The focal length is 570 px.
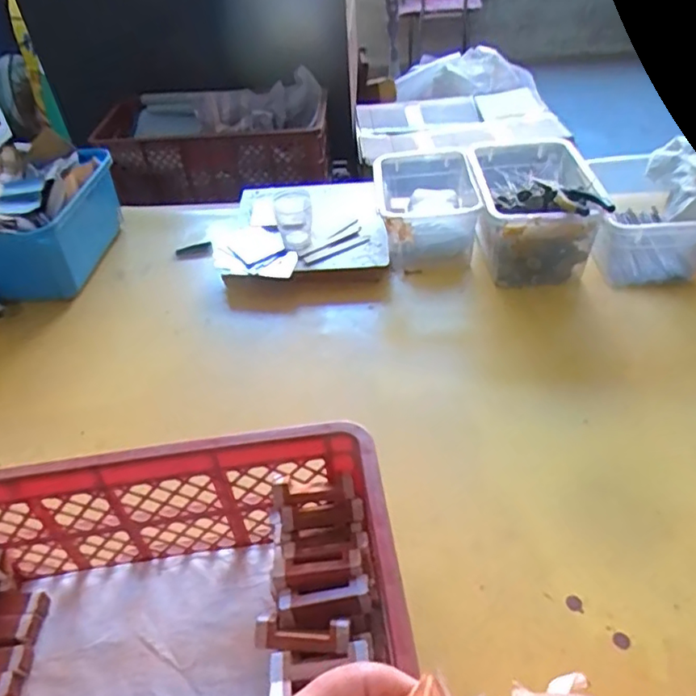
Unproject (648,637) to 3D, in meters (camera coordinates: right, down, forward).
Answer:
(0.287, 0.276, 0.548)

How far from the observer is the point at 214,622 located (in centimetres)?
57.5

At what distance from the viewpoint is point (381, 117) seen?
1.934 m

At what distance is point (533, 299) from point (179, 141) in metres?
1.044

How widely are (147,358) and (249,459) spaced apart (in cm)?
41.5

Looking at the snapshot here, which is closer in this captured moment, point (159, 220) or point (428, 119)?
point (159, 220)

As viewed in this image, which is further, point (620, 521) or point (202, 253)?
point (202, 253)

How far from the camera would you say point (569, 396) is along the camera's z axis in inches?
30.75

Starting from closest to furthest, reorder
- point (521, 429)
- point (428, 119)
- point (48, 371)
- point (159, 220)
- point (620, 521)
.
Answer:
point (620, 521) → point (521, 429) → point (48, 371) → point (159, 220) → point (428, 119)

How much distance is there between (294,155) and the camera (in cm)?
152.8

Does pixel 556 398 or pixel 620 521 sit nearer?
pixel 620 521

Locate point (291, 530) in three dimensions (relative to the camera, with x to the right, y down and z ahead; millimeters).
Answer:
(-53, 172, 538)

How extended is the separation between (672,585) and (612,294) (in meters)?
0.474

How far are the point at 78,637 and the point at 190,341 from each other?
451 mm

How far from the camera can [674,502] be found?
0.651 metres

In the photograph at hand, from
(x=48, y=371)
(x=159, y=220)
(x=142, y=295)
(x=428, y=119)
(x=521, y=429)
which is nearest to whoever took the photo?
(x=521, y=429)

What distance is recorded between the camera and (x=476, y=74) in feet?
6.993

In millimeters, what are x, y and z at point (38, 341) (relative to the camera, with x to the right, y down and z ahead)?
(-499, -10, 924)

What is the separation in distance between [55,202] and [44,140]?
0.701 feet

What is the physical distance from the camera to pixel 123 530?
590 mm

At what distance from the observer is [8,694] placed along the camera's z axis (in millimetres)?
522

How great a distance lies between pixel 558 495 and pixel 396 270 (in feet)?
1.582

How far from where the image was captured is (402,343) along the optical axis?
0.876 m
